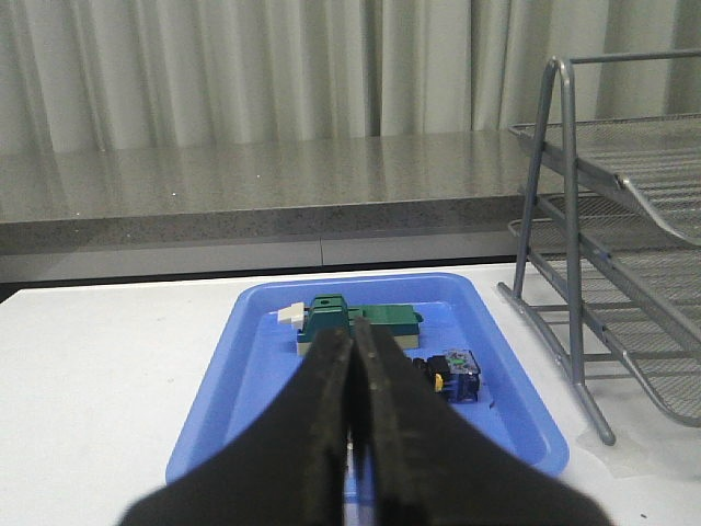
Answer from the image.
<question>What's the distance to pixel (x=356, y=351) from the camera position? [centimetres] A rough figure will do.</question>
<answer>Approx. 11 centimetres</answer>
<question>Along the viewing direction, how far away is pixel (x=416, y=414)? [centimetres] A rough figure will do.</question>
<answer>Approx. 8 centimetres</answer>
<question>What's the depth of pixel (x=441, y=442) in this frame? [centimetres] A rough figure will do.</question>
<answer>Approx. 7 centimetres</answer>
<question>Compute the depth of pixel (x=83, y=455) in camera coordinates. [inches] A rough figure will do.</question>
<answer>Approx. 17 inches</answer>
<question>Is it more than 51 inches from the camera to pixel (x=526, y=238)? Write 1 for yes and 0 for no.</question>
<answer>0</answer>
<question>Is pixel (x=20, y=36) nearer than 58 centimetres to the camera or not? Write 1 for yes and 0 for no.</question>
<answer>0</answer>
